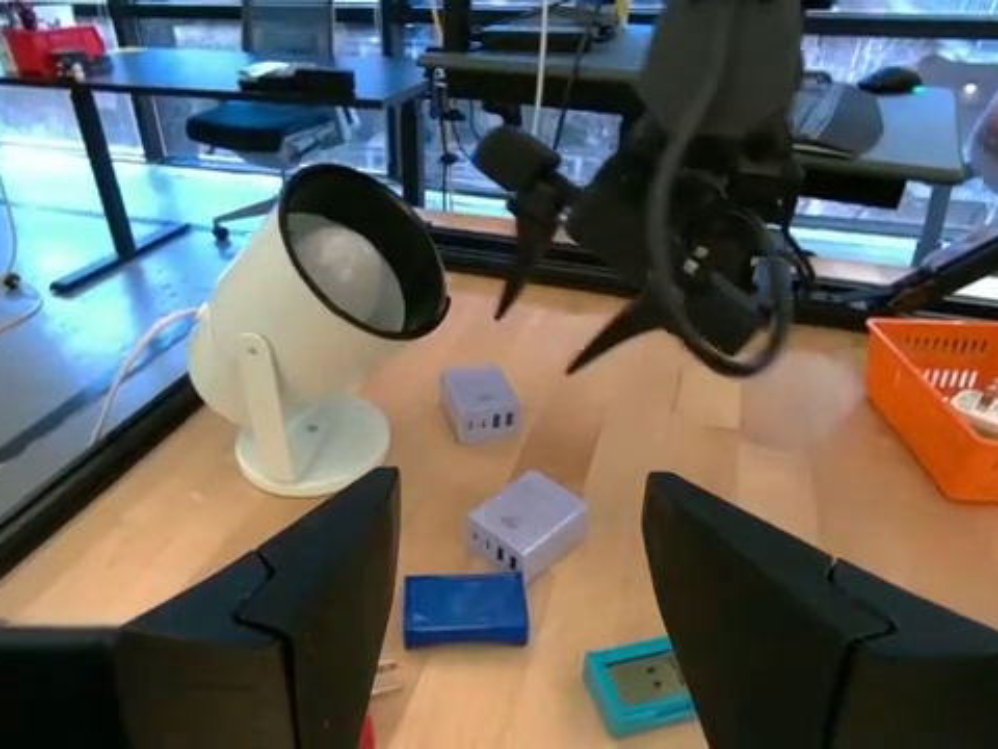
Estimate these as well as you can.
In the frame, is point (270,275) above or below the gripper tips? above
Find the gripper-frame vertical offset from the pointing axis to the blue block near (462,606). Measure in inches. down 6 inches
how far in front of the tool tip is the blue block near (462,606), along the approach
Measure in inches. 7 inches
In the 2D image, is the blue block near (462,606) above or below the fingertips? below
